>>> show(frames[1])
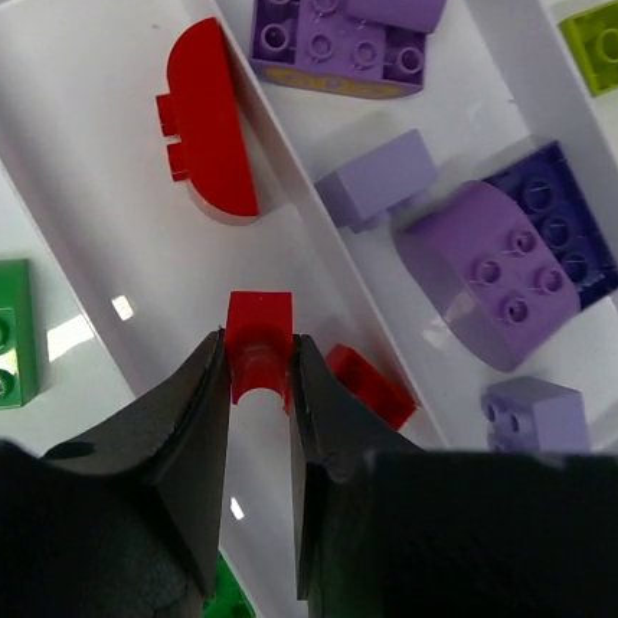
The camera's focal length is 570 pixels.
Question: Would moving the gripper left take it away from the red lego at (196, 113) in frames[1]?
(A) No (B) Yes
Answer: A

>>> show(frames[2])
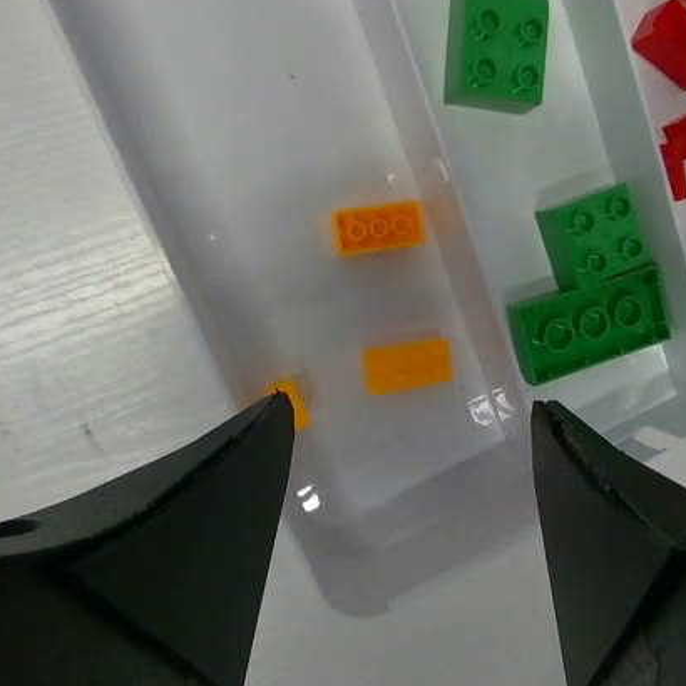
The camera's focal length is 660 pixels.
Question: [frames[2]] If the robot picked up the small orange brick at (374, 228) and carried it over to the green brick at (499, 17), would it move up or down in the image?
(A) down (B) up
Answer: B

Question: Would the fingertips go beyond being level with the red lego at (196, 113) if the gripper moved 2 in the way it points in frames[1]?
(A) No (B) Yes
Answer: A

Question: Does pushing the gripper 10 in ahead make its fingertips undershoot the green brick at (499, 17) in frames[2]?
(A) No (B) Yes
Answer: A

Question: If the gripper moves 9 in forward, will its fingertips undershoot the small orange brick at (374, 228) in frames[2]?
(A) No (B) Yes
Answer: A

